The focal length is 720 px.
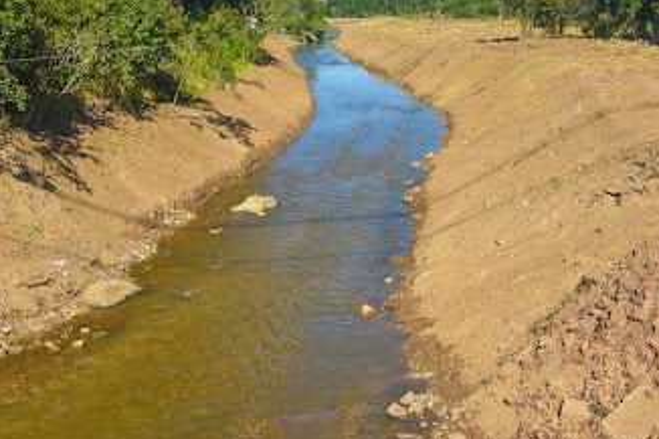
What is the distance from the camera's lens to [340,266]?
16.8m

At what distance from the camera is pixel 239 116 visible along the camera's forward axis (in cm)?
3083

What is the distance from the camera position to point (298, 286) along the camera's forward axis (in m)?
15.8

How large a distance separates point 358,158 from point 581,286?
1657 cm

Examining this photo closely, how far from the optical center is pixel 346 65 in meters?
65.1

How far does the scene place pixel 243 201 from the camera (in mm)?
21902

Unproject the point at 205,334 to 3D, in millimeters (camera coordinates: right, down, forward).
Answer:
(-2290, 2097, 13679)

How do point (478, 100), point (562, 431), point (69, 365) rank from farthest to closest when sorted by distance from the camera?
point (478, 100) → point (69, 365) → point (562, 431)

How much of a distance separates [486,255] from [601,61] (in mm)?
18896

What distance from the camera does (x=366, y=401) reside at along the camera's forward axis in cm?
1123

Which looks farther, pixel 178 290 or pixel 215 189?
pixel 215 189

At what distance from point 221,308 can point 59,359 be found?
318 cm

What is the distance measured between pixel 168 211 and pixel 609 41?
113ft

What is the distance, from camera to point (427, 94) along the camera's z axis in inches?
1664

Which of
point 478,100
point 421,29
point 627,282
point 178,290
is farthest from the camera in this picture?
point 421,29

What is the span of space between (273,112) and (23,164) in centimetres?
1749

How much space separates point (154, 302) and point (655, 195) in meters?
10.1

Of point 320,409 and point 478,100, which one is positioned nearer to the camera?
point 320,409

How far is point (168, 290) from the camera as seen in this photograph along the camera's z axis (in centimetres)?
1578

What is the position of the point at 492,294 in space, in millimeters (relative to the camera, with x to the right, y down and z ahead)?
(2899, 1306, 12873)

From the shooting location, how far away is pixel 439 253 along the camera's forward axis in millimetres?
16150

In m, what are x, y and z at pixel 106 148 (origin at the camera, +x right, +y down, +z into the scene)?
(-6.59, -2.12, 21.30)
